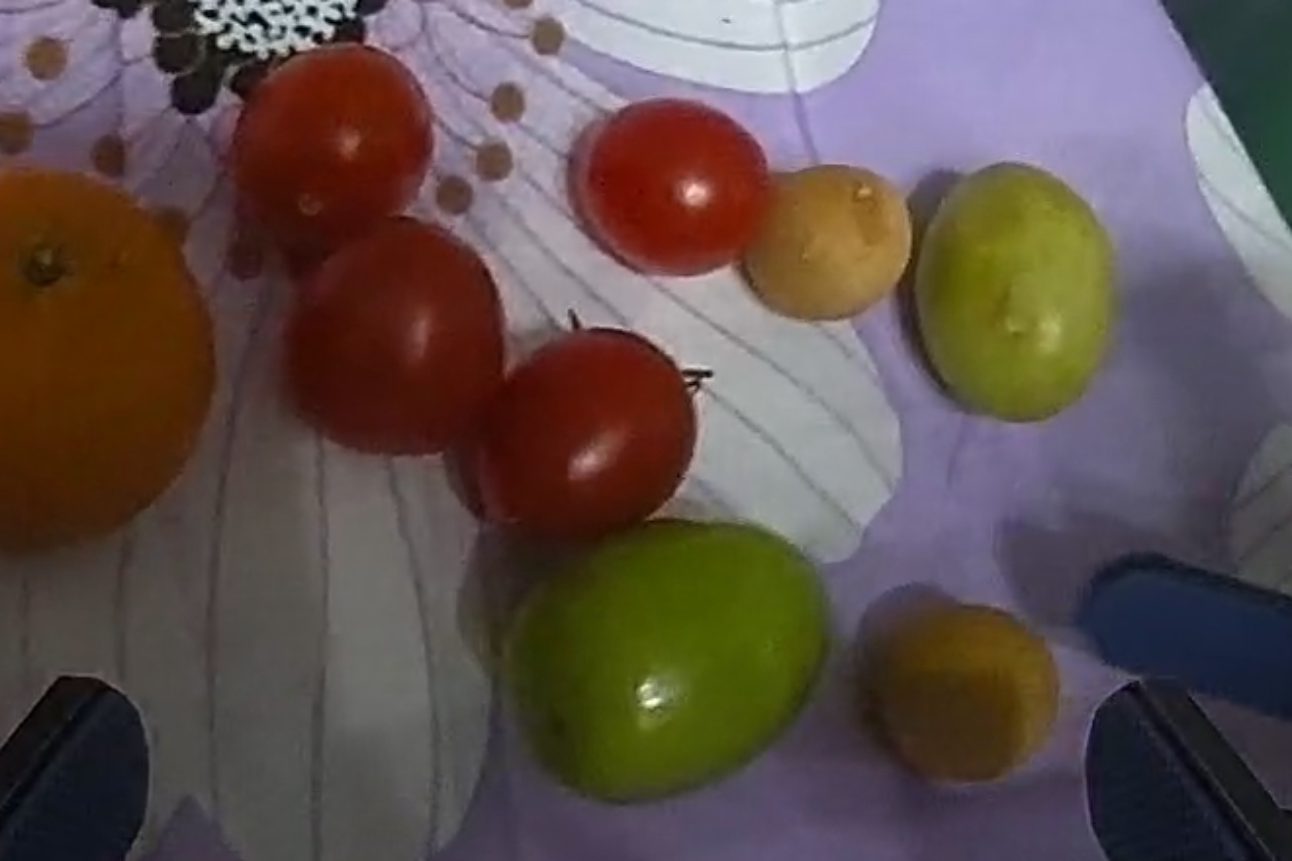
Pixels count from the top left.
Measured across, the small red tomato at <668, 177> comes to 2.9 centimeters.
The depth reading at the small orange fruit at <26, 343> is 10.6 centimeters.
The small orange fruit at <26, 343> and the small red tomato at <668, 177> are 9.6 centimeters apart.
